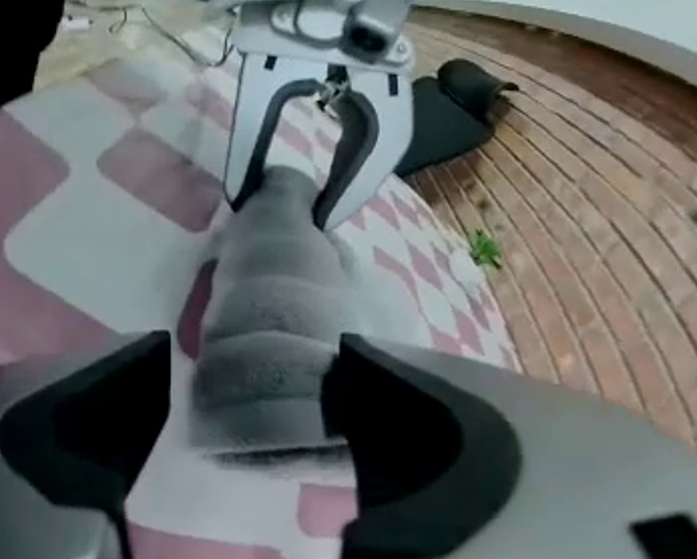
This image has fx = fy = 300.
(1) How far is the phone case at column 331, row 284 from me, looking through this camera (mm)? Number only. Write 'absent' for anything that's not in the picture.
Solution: absent
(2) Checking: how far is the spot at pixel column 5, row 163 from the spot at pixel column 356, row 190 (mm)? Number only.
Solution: 196
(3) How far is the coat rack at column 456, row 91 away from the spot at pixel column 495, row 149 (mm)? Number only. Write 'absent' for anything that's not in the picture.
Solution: absent
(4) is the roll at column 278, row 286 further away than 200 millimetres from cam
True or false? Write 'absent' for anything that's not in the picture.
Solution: False
